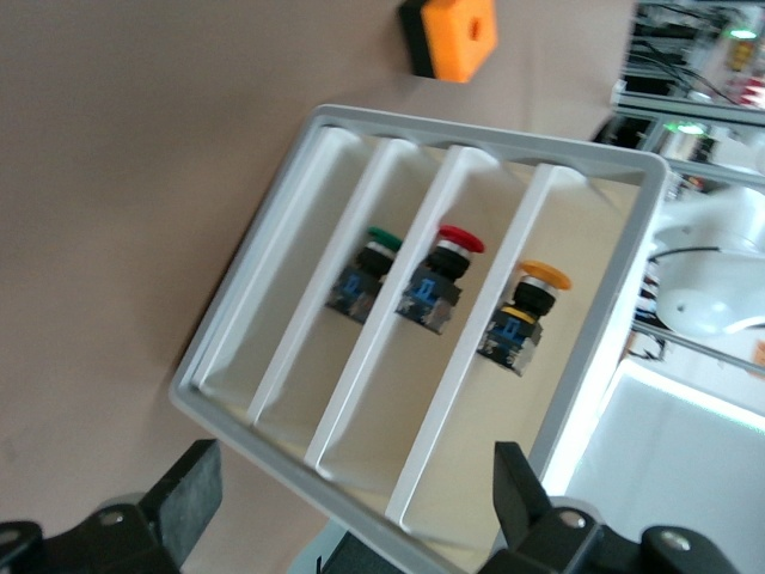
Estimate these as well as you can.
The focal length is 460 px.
For a straight-on approach to the button @ (528, 310), what lateral and vertical repositioning does the gripper need first in centimeters? -> Right by 10.9 centimeters / up by 3.6 centimeters
How far must I push the gripper forward so the fingertips line up with the button @ (528, 310) in centimeters? -> Approx. 16.0 centimeters
